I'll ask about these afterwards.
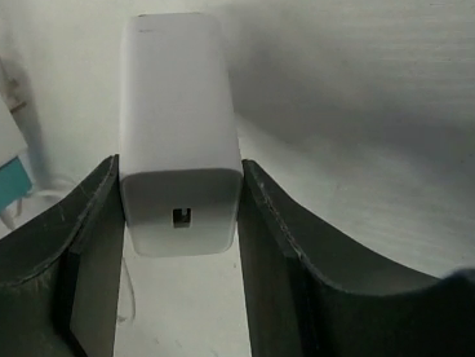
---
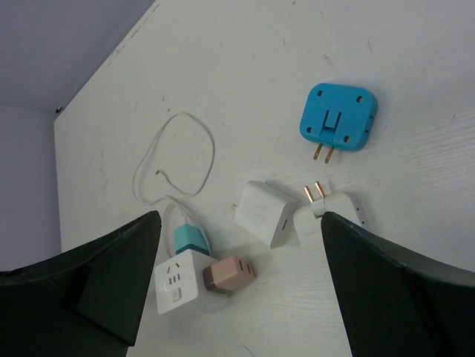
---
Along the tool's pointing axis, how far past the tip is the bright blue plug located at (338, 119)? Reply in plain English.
The bright blue plug located at (338, 119): 0.134 m.
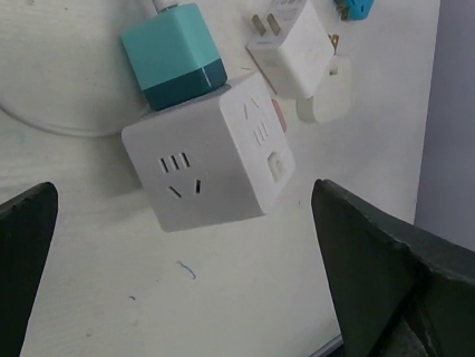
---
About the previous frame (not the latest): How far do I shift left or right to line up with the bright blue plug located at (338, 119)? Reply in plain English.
Should be 0.088 m to the right.
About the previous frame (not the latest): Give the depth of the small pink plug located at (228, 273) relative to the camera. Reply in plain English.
Roughly 0.315 m from the viewpoint.
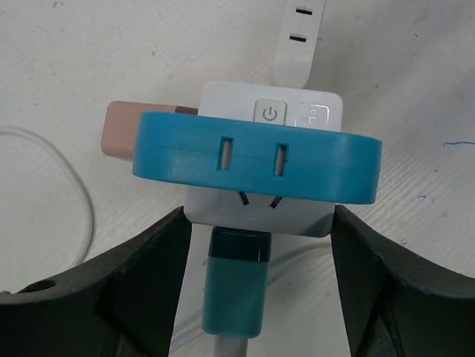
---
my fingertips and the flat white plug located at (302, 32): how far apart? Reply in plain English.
0.078 m away.
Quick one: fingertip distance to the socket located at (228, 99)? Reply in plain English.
0.049 m, roughly.
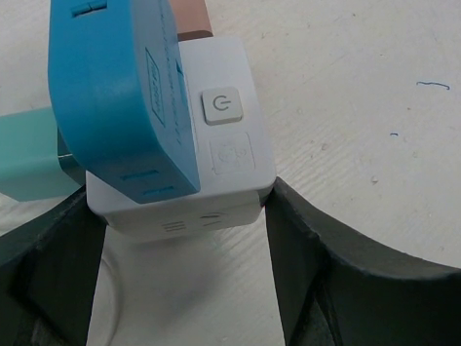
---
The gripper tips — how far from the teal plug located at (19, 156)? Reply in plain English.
I'd put it at 0.063 m.
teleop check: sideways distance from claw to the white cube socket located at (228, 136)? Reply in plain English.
Should be 0.014 m to the right.
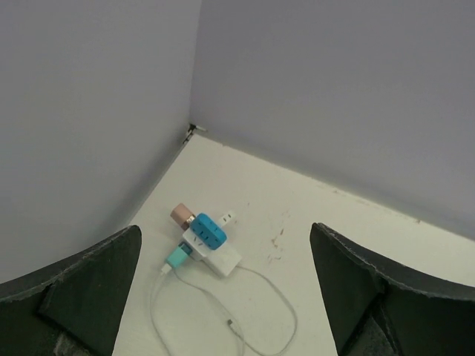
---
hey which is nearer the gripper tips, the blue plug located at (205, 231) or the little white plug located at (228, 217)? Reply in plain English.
It's the blue plug that's closer.
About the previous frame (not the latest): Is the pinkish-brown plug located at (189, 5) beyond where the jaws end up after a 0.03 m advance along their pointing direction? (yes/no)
Yes
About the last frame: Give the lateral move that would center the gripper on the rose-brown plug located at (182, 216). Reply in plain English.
Around 0.102 m to the left.
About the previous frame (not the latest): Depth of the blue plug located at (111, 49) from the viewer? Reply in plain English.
0.077 m from the camera.
